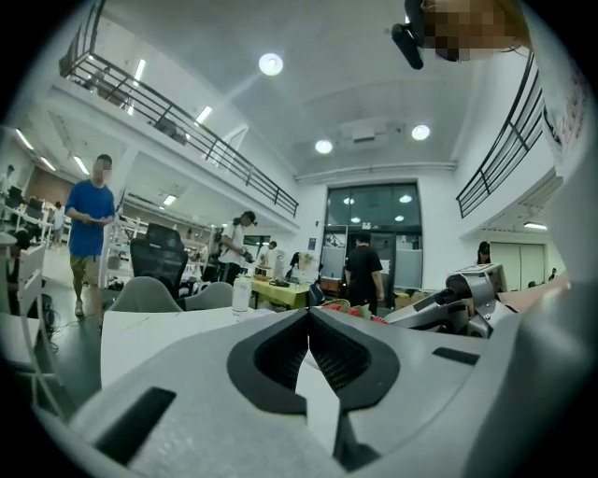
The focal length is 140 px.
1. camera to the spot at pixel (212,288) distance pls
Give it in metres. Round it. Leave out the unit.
1.11
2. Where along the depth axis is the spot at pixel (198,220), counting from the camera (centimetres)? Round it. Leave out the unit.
266
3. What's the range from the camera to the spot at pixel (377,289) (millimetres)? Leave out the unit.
1759
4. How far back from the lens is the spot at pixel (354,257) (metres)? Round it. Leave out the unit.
1.96
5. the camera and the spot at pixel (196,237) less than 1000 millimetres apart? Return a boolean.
false
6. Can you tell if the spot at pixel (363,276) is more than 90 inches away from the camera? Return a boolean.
false
